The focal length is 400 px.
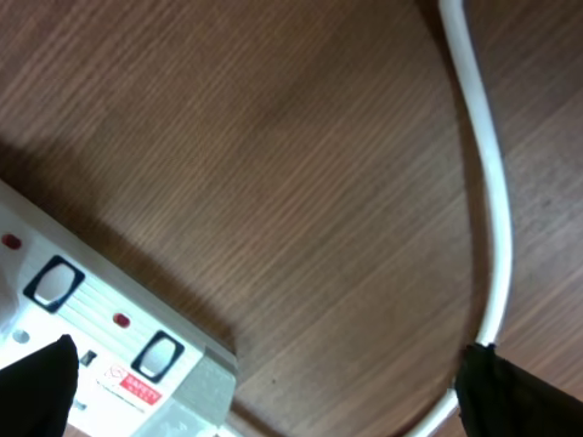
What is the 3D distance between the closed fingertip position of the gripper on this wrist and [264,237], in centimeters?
9.3

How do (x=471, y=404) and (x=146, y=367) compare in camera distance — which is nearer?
(x=471, y=404)

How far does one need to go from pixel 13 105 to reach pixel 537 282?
26.1 cm

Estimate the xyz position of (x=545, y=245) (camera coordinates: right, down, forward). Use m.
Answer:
(0.128, 0.014, 0.205)

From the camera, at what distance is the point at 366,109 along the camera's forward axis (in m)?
0.17

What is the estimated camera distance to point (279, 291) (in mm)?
193

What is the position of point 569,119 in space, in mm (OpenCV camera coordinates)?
(127, -46, 187)

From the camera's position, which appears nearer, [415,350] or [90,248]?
[90,248]

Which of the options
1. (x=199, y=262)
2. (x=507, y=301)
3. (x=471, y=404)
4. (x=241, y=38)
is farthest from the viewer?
(x=507, y=301)

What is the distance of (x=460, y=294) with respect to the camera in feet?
0.68

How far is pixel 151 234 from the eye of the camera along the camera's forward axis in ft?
0.58

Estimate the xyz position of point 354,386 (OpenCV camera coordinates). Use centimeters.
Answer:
(3.4, 9.1, 21.6)

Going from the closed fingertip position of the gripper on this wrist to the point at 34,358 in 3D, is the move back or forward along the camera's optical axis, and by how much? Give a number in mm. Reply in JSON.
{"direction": "back", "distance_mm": 19}

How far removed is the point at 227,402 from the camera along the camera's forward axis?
185 millimetres

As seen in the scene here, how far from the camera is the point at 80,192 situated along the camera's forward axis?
16.7 cm

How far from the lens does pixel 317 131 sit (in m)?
0.17

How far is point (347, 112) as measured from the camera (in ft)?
0.56

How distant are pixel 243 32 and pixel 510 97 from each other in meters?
0.12

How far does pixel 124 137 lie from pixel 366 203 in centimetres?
11.1

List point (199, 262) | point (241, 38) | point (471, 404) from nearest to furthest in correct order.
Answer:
point (471, 404) → point (241, 38) → point (199, 262)

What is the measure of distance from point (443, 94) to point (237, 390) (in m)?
0.18

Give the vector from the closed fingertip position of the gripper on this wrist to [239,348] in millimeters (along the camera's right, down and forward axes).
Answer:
(-21, 32, 105)

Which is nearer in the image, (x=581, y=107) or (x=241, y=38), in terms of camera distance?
(x=241, y=38)

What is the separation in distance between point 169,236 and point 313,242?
2.65 inches

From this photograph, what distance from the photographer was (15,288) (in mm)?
150

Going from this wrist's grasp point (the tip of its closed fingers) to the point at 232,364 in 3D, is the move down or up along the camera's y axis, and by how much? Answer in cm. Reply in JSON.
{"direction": "down", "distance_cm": 3.7}

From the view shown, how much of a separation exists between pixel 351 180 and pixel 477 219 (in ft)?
0.22
